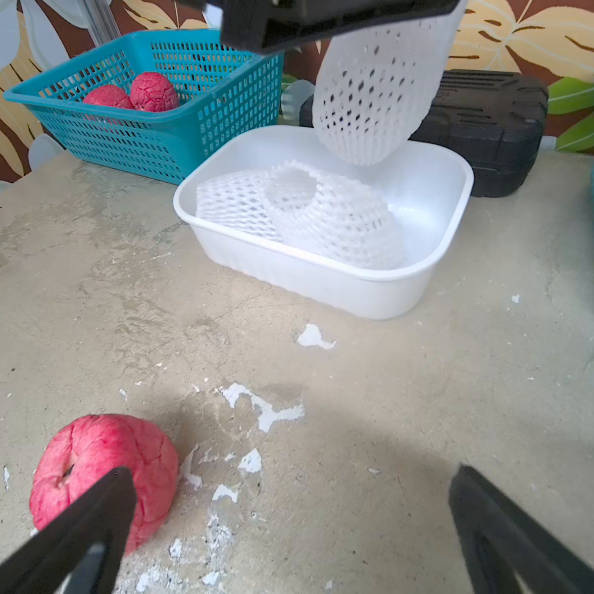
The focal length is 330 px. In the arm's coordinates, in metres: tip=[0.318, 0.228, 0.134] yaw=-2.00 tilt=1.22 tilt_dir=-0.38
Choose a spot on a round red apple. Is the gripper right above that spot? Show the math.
Round red apple: pixel (102, 442)
Where the gripper would land: (321, 557)
Gap right in the picture ≈ -0.107 m
Gap up in the picture ≈ 0.037 m
Picture right, in the arm's axes = (cos(yaw), sin(yaw)) = (cos(-2.00), sin(-2.00)) = (-0.416, -0.909)
Picture up, in the arm's axes = (-sin(yaw), cos(yaw)) = (0.909, -0.416)
Move = gap right × picture right + gap up × picture up = -0.107 × (-0.416, -0.909) + 0.037 × (0.909, -0.416) = (0.078, 0.082) m
Target = tip + move = (0.318, 0.228) + (0.078, 0.082) = (0.396, 0.310) m
Length of the move = √(0.078² + 0.082²) = 0.113 m
Lined up (within 0.02 m)? 0.113 ≥ 0.02, so no
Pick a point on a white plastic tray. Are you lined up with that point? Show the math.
White plastic tray: pixel (422, 178)
Where the gripper would land: (321, 557)
Gap right in the picture ≈ 0.111 m
Gap up in the picture ≈ 0.261 m
Picture right, in the arm's axes = (cos(yaw), sin(yaw)) = (cos(-2.00), sin(-2.00)) = (-0.416, -0.909)
Picture up, in the arm's axes = (-sin(yaw), cos(yaw)) = (0.909, -0.416)
Move = gap right × picture right + gap up × picture up = 0.111 × (-0.416, -0.909) + 0.261 × (0.909, -0.416) = (0.191, -0.209) m
Target = tip + move = (0.318, 0.228) + (0.191, -0.209) = (0.509, 0.019) m
Length of the move = √(0.191² + (-0.209)²) = 0.283 m
Lined up (within 0.02 m)? 0.283 ≥ 0.02, so no
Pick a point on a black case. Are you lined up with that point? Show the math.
Black case: pixel (485, 118)
Where the gripper would land: (321, 557)
Gap right in the picture ≈ 0.173 m
Gap up in the picture ≈ 0.298 m
Picture right, in the arm's axes = (cos(yaw), sin(yaw)) = (cos(-2.00), sin(-2.00)) = (-0.416, -0.909)
Picture up, in the arm's axes = (-sin(yaw), cos(yaw)) = (0.909, -0.416)
Move = gap right × picture right + gap up × picture up = 0.173 × (-0.416, -0.909) + 0.298 × (0.909, -0.416) = (0.199, -0.281) m
Target = tip + move = (0.318, 0.228) + (0.199, -0.281) = (0.517, -0.053) m
Length of the move = √(0.199² + (-0.281)²) = 0.344 m
Lined up (within 0.02 m)? 0.344 ≥ 0.02, so no
